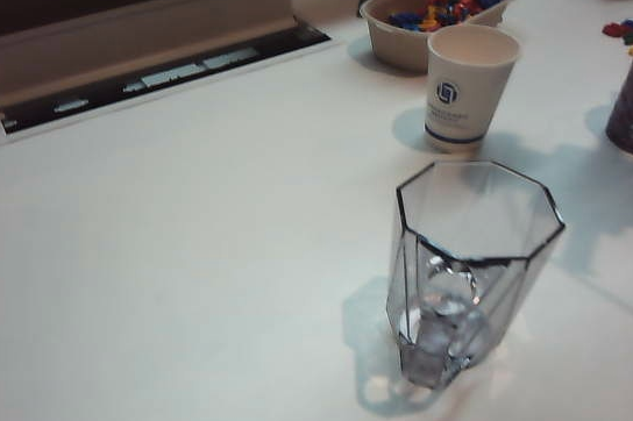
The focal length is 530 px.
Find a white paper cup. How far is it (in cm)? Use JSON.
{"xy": [471, 99], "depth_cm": 41.9}
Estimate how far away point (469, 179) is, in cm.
29.0
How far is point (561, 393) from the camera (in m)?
0.30
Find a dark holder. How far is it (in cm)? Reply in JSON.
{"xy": [631, 126], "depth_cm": 44.6}
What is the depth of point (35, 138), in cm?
50.2
